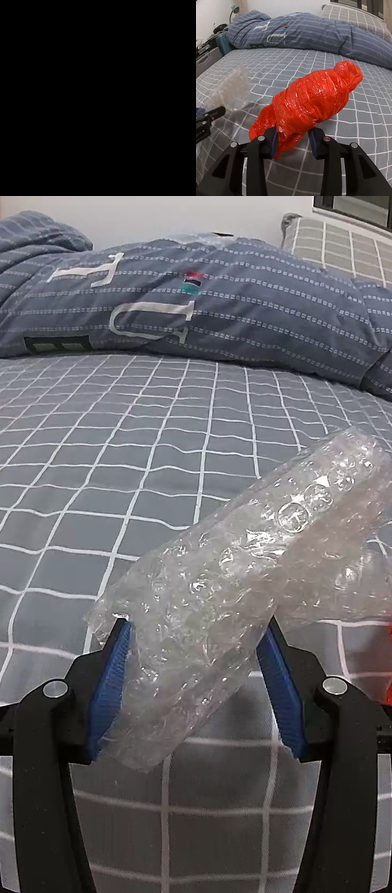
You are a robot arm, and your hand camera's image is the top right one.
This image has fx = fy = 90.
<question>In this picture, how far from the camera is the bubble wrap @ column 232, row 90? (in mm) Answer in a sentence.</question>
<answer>The bubble wrap @ column 232, row 90 sits 128 millimeters from the camera.</answer>
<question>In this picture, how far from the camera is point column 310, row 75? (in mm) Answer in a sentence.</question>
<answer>Point column 310, row 75 sits 91 millimeters from the camera.</answer>
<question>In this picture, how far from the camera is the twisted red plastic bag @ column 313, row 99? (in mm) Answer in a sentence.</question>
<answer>The twisted red plastic bag @ column 313, row 99 sits 79 millimeters from the camera.</answer>
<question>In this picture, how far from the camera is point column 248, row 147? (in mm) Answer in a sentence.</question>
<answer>Point column 248, row 147 sits 61 millimeters from the camera.</answer>
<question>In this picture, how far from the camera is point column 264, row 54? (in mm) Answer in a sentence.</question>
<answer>Point column 264, row 54 sits 509 millimeters from the camera.</answer>
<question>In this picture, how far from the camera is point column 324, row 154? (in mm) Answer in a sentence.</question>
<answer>Point column 324, row 154 sits 61 millimeters from the camera.</answer>
